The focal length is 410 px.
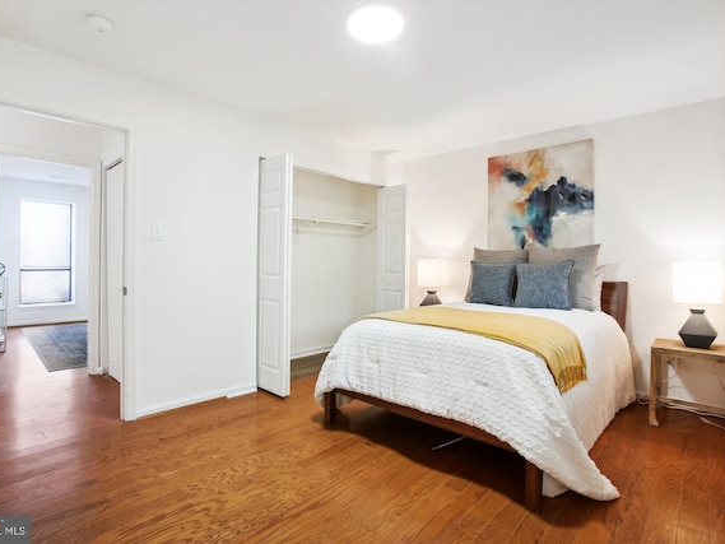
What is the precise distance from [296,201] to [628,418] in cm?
363

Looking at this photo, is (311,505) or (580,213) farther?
(580,213)

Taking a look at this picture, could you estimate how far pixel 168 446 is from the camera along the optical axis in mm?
2404

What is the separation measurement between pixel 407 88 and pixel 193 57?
145 cm

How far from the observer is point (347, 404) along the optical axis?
3105mm

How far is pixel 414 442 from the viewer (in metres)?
2.55

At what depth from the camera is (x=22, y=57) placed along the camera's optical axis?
232 centimetres

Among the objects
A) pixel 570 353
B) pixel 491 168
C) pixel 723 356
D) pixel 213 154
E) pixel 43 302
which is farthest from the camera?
pixel 43 302

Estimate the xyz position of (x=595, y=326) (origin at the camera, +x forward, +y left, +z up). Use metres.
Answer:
(2.76, -1.54, -0.36)

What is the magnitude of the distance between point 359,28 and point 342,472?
2363mm

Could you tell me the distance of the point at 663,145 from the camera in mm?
3317

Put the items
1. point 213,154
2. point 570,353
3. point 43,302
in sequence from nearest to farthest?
point 570,353, point 213,154, point 43,302

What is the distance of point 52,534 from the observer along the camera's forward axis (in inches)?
62.5

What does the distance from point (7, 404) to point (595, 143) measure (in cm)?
522

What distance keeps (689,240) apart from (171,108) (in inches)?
158

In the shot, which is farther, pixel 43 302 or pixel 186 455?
pixel 43 302

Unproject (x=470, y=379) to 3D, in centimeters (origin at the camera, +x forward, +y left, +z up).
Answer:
(211, -55, -55)

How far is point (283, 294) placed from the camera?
3.30m

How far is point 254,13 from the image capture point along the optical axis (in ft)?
6.81

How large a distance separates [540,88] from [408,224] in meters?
1.92

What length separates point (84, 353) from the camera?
4.81 m

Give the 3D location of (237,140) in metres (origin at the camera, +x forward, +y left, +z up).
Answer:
(3.38, 1.04, 1.09)
